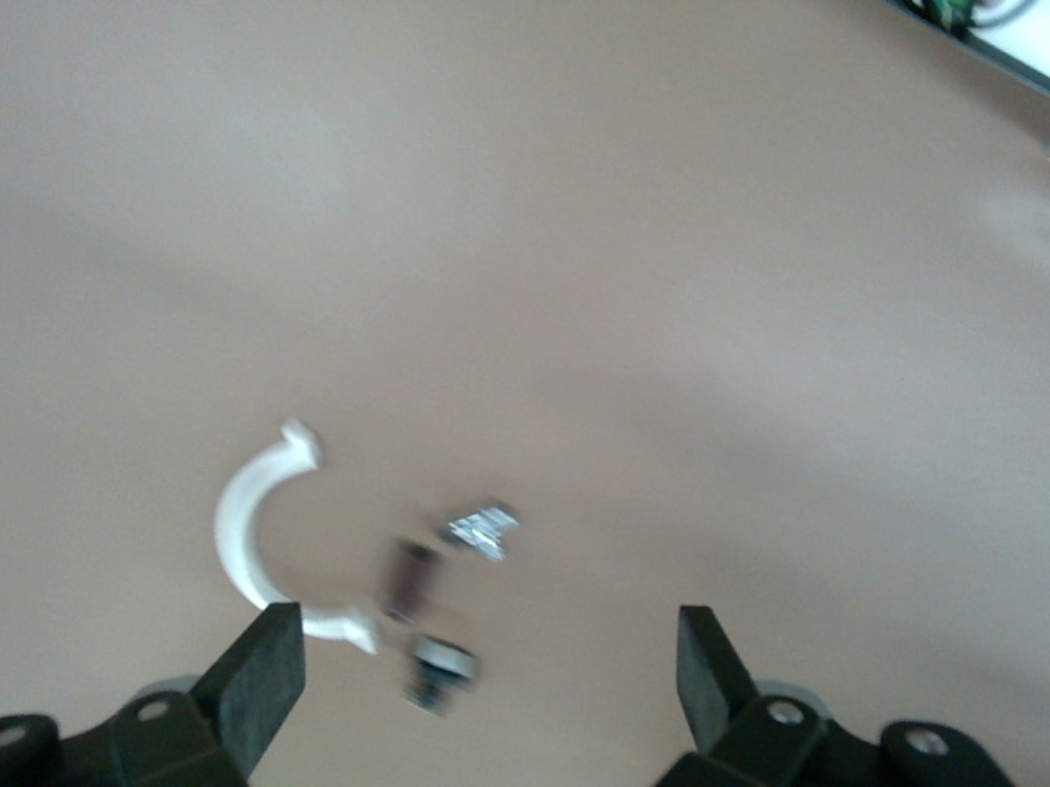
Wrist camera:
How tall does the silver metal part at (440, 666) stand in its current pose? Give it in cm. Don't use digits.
three centimetres
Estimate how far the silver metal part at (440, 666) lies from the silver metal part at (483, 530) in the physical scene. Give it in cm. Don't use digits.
twelve centimetres
